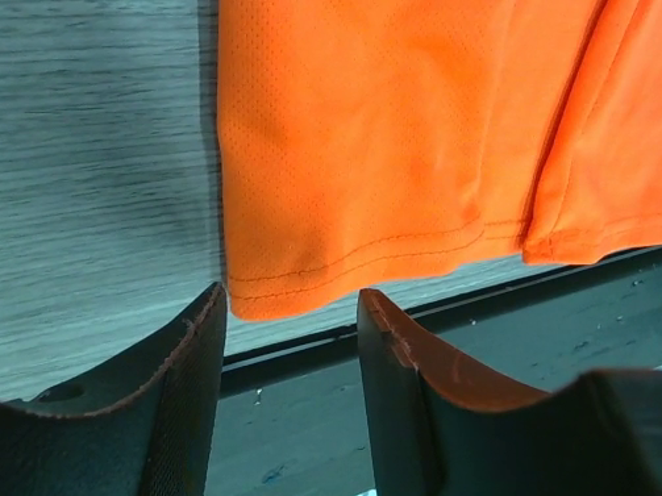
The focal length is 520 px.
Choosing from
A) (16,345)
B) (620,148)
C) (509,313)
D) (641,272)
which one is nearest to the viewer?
(16,345)

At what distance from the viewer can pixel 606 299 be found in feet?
0.96

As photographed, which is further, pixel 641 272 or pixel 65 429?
pixel 641 272

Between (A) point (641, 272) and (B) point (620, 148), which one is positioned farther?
(A) point (641, 272)

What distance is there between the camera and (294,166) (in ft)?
0.47

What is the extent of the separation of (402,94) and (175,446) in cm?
11.5

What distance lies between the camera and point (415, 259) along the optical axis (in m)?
0.18

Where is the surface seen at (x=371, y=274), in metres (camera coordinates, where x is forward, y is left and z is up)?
(0.173, -0.013, -0.009)

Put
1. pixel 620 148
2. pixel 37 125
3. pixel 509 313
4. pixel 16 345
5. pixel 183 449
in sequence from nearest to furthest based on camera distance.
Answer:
pixel 183 449, pixel 37 125, pixel 16 345, pixel 620 148, pixel 509 313

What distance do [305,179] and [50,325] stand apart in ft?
0.27

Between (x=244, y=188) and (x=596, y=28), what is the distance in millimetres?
131

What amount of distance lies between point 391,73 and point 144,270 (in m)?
0.09

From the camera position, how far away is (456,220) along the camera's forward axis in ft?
0.59

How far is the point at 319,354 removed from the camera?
0.682 ft

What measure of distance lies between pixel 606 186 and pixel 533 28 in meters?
0.09

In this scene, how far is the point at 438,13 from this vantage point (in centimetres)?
14.2

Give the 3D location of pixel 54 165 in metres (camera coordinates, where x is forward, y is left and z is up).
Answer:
(0.120, 0.066, 0.020)

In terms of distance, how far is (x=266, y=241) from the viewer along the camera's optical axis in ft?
0.49

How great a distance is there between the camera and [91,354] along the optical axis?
155 mm

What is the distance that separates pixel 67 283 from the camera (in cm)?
13.8

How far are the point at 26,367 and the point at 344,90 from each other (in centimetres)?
12.1

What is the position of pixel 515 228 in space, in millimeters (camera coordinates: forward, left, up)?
(209, -73, 8)

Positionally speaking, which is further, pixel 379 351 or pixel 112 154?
pixel 112 154
